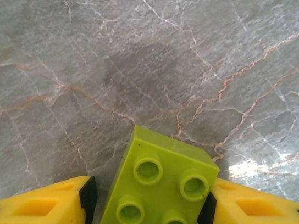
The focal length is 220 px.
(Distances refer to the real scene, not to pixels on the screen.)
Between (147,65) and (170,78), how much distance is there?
11 millimetres

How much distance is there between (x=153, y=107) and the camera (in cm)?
8.9

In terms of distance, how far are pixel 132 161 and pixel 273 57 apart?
0.069 metres

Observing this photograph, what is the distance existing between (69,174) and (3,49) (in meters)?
0.057

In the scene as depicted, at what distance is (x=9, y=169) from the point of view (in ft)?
0.298

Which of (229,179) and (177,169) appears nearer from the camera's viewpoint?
(177,169)

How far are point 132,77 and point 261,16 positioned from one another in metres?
0.056

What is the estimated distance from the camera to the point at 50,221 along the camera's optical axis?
0.057 meters

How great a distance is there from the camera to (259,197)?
2.85 inches

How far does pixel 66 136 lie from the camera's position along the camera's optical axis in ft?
0.293

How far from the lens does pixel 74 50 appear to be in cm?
8.3

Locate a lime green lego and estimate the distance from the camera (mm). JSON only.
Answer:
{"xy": [161, 188], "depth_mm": 75}

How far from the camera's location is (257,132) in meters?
0.093

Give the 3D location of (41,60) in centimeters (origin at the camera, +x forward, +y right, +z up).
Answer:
(8.3, -4.3, 2.0)

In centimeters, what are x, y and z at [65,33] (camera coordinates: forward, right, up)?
(8.2, -3.3, 3.1)

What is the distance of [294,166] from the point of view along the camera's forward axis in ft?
0.317
